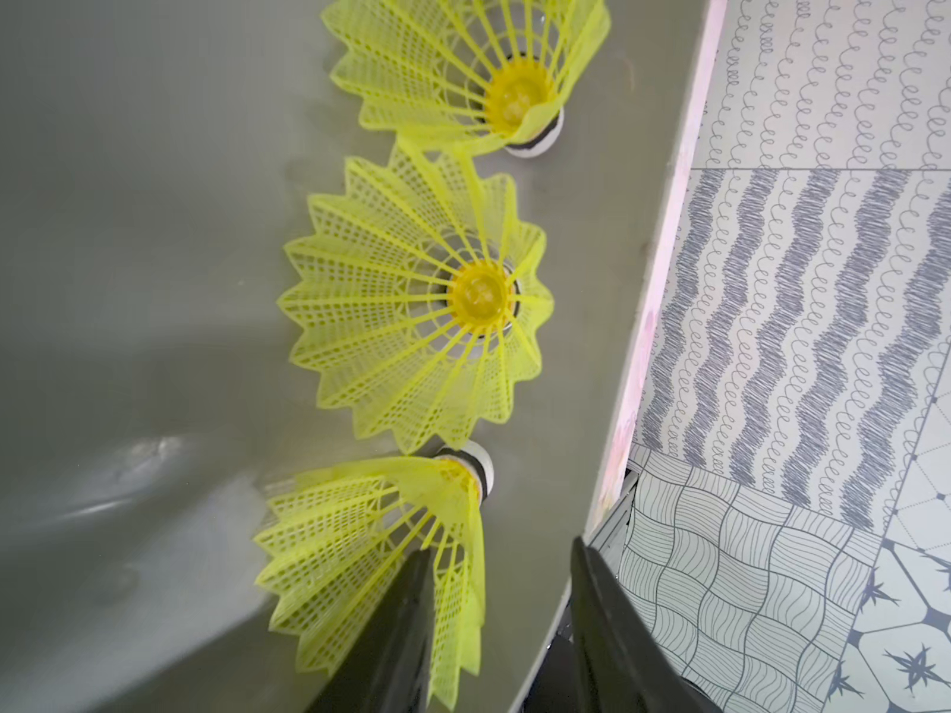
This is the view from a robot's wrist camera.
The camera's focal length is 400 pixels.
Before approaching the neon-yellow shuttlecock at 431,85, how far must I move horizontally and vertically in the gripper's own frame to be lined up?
21 mm to the left / 99 mm up
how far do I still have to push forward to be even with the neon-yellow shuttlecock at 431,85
around 74 mm
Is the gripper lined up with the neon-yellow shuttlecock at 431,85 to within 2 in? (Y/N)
N
